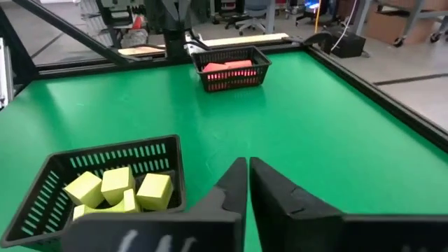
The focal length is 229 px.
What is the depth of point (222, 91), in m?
0.481
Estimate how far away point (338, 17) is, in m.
3.597
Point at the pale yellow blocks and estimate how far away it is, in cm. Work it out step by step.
Pixel: (114, 185)
Edges: (114, 169), (120, 200)
Size in pixels = sqrt((120 - 114)^2 + (200 - 169)^2) = 32 px
Physical size: about 3.6 cm
Distance from the camera = focal length * physical size / size in pixels = 229 * 3.6 / 32 = 25.8 cm
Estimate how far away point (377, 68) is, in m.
2.520
